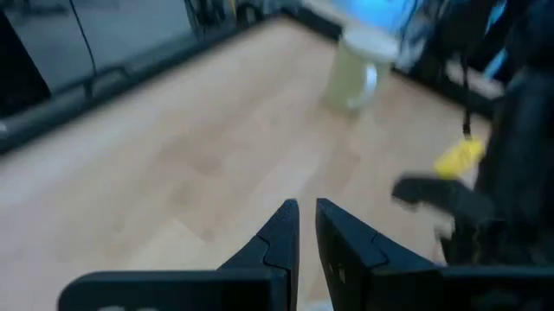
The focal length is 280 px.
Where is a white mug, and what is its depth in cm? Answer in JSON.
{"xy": [366, 55], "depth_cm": 41.1}
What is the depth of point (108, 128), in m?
0.39
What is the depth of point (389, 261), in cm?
6.0
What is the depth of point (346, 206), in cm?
38.0
